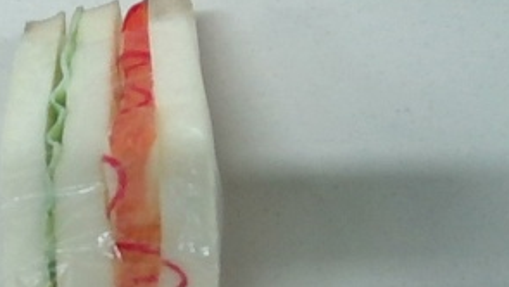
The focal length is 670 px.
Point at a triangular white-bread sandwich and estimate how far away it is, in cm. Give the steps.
Position in the image: (111, 185)
Edges: (6, 284), (218, 277)
Size in the image = √((218 - 6)² + (284 - 277)²) = 212 px
Physical size ≈ 4.4 cm
Distance = focal length · physical size / size in the image = 670 · 4.4 / 212 = 13.9 cm
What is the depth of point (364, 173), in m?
0.214
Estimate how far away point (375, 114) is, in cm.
21.0
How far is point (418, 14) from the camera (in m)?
0.204
